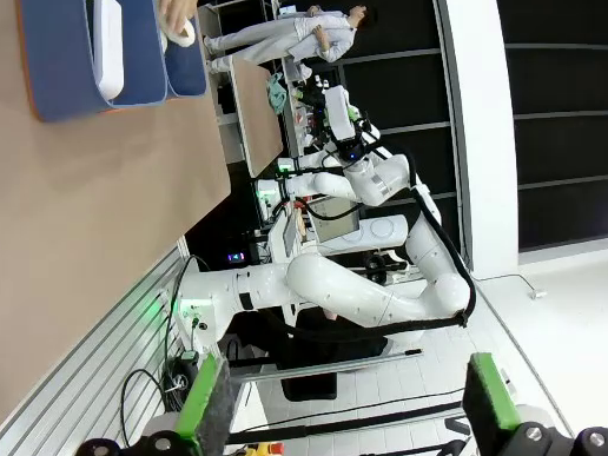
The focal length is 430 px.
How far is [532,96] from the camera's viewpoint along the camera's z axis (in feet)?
11.96

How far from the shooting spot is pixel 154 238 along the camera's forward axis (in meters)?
0.67

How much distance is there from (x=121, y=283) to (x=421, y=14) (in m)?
4.05

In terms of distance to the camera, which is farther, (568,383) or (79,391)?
(568,383)

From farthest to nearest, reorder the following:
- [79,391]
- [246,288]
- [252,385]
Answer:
[252,385] > [246,288] > [79,391]

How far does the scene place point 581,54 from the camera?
11.308 feet

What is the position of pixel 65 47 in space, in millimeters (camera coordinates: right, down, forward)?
(-244, -184, 360)

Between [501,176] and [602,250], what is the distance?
4.928 feet

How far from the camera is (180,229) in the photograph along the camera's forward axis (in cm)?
77.9

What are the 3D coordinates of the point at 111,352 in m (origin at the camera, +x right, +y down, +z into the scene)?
(-0.358, 0.225, 0.710)

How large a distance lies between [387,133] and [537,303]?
217.0 cm

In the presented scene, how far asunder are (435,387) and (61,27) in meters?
3.16

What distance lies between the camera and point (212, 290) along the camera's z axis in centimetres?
104.0

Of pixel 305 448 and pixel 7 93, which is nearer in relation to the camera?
pixel 7 93

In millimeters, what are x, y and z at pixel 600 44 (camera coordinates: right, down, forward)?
(3033, -1967, 3381)

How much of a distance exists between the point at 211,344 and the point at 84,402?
0.52 metres

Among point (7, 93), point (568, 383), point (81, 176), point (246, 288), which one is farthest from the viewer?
point (568, 383)

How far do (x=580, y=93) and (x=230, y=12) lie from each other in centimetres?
359.5

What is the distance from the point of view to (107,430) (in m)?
0.63

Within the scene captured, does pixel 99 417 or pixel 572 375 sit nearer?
pixel 99 417

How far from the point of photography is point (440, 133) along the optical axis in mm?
4036

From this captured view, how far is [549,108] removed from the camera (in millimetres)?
3661

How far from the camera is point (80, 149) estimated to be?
1.590ft
